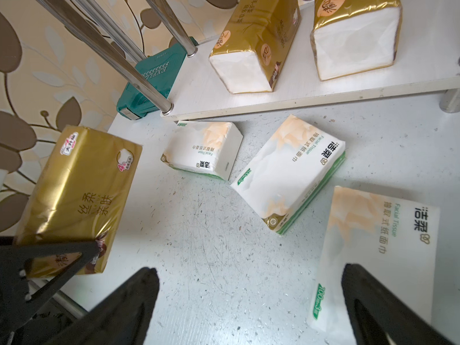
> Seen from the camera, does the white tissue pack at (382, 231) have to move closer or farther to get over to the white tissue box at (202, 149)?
farther
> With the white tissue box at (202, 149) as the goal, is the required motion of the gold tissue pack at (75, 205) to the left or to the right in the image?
right
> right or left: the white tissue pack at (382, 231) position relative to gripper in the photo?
right
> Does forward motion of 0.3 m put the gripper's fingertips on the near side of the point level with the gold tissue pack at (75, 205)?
No
